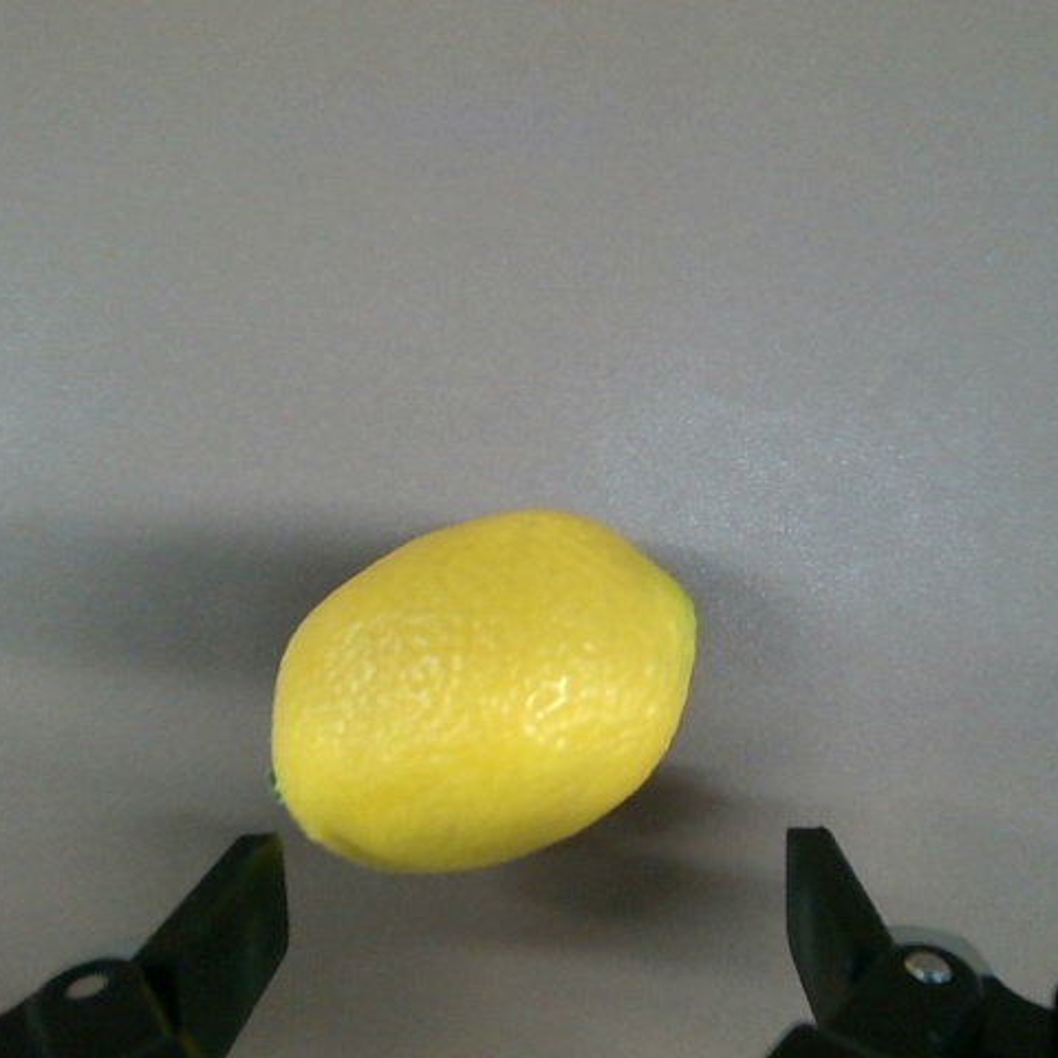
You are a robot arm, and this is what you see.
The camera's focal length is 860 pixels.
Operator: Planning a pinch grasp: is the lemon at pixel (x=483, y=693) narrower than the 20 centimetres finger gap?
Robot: yes
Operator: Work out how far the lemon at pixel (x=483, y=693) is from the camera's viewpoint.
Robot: approximately 13.4 centimetres
